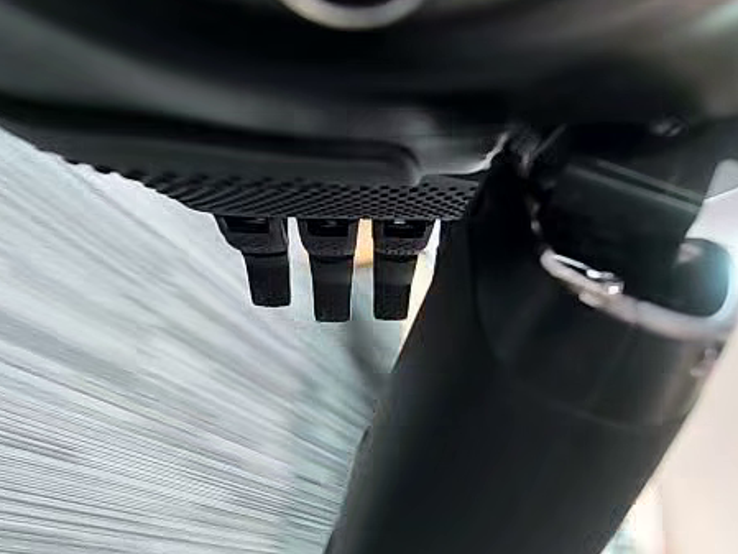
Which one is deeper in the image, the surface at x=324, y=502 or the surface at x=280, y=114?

the surface at x=324, y=502

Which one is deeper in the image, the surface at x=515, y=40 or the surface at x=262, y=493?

the surface at x=262, y=493

